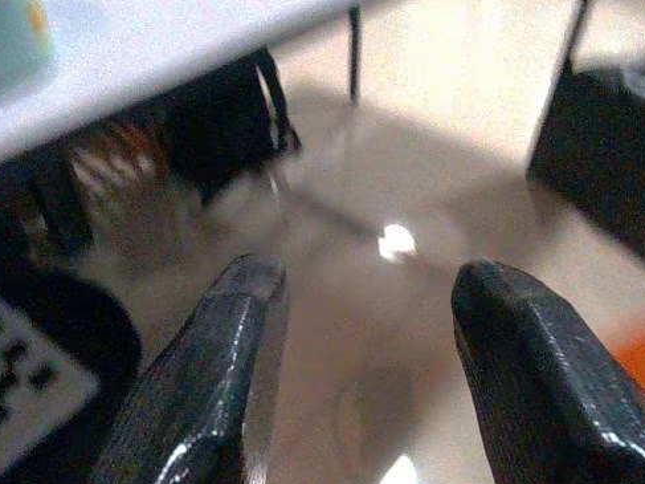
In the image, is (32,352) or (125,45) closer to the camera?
(125,45)

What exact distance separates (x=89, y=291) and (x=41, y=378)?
0.710 feet

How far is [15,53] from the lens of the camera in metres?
0.229

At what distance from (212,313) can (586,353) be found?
0.159ft

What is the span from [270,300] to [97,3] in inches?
10.64

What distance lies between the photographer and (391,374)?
92.4 cm

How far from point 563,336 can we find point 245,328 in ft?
0.135

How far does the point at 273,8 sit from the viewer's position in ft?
0.930

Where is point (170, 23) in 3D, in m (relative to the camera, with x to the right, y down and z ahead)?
(-0.077, -0.110, 0.269)

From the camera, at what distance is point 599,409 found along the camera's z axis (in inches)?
2.37

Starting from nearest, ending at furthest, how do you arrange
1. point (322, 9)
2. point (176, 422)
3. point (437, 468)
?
point (176, 422)
point (322, 9)
point (437, 468)

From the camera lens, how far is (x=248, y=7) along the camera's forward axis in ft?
0.933

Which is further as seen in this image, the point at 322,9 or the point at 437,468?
the point at 437,468

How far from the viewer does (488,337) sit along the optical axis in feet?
0.276

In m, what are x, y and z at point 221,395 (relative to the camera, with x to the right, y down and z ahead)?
(-0.011, 0.017, 0.061)

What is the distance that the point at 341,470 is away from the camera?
0.829 meters

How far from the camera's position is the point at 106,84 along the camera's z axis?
22.6 cm

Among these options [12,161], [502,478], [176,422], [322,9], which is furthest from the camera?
[322,9]

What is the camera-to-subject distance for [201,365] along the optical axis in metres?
0.066

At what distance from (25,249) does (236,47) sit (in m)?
0.812

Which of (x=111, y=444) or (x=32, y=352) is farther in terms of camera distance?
(x=32, y=352)

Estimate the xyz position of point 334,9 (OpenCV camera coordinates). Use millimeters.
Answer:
(7, -132, 303)

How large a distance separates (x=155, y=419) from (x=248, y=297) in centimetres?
2.2
